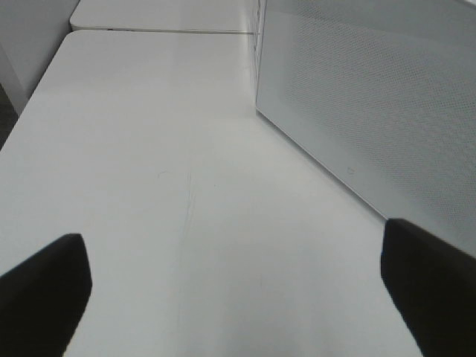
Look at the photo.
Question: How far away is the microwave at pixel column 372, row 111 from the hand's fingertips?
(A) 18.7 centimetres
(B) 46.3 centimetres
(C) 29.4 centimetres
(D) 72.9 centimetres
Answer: C

